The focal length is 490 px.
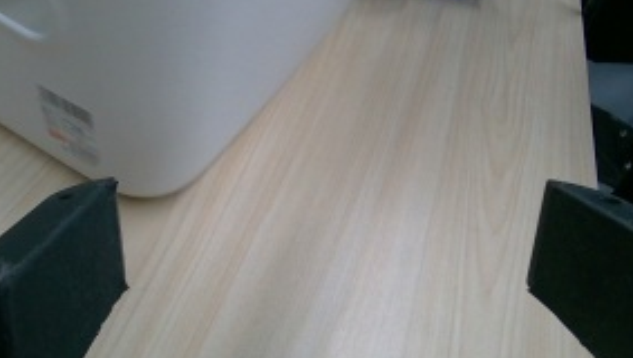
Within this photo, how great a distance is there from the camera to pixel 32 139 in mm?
213

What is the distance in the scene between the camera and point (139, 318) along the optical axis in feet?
0.644

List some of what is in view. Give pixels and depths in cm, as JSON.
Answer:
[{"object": "table", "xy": [392, 238], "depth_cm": 25.7}]

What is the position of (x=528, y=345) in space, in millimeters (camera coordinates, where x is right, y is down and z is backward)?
(102, 81, -242)

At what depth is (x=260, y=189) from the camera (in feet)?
0.825

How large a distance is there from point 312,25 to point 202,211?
0.433 ft

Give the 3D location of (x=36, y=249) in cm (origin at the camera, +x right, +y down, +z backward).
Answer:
(-3.8, 1.0, -6.4)

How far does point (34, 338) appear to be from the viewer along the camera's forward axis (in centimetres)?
6.3

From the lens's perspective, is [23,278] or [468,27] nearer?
[23,278]

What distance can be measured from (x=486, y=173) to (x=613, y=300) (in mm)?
228

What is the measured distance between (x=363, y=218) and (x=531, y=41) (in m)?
0.258

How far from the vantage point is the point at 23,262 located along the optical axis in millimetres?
61

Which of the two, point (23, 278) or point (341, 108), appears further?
point (341, 108)

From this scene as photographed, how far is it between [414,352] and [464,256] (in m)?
0.064

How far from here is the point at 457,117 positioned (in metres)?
0.330

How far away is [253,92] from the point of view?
24.7 cm

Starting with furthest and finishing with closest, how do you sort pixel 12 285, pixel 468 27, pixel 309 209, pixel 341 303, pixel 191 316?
pixel 468 27, pixel 309 209, pixel 341 303, pixel 191 316, pixel 12 285

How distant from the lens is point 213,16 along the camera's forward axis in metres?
0.161
